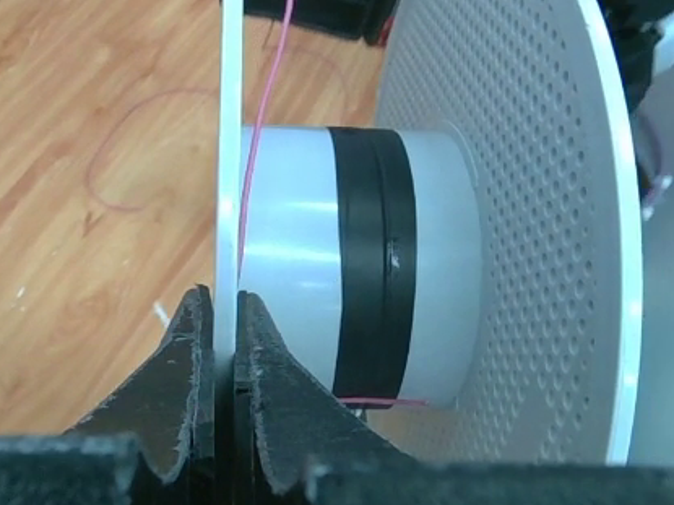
The surface at (340, 273) closer than 300 mm to the lens?
a. Yes b. No
a
The surface at (528, 270) closer than 86 mm to the lens?
a. Yes b. No
b
The surface at (30, 335) closer than 200 mm to the lens?
a. Yes b. No
b
